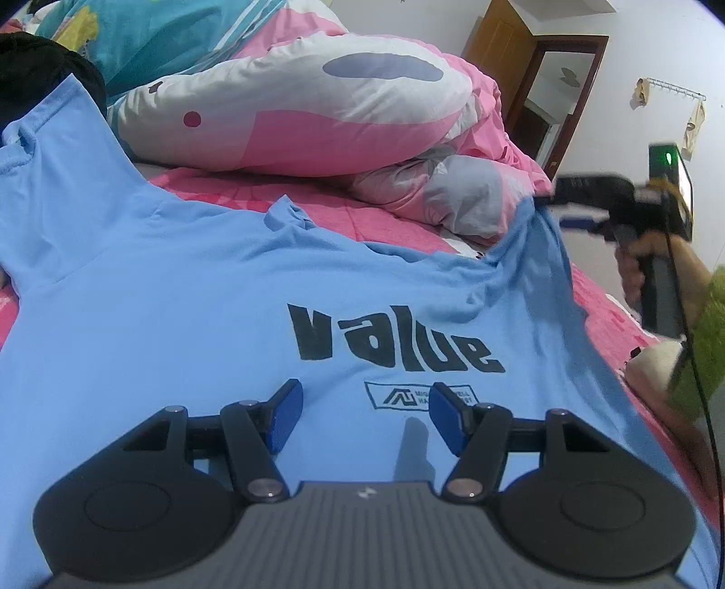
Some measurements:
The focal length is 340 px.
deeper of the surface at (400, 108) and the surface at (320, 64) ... the surface at (400, 108)
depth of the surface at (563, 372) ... 23.6 cm
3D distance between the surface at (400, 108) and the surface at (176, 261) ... 33.7 cm
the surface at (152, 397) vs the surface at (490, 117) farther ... the surface at (490, 117)
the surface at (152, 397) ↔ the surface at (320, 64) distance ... 34.8 cm
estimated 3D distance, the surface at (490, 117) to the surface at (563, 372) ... 67.3 cm
